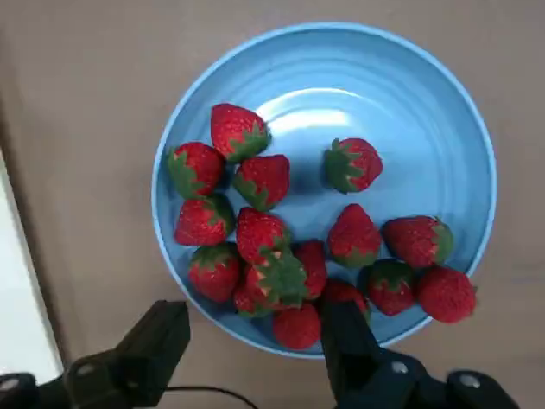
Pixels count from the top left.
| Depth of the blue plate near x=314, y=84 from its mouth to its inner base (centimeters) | 2.4 |
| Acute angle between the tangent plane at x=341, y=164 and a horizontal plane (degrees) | 51 |
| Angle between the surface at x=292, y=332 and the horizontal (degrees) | 16 |
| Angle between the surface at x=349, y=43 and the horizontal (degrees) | 60 |
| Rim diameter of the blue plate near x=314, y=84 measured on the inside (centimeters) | 18.9 |
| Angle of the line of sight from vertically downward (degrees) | 13 |
